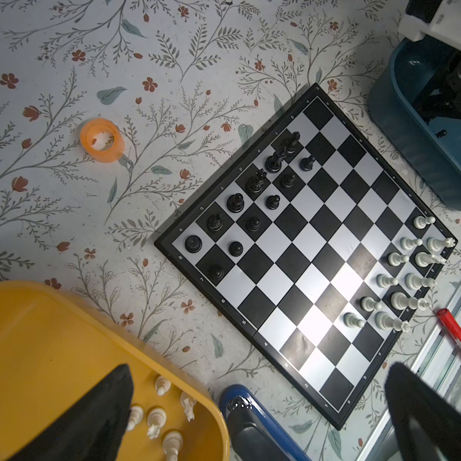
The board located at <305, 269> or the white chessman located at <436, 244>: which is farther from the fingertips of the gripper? white chessman
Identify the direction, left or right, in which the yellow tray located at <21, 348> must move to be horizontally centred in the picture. right
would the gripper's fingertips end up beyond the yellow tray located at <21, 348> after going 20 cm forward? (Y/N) Y
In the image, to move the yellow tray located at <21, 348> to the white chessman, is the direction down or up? up
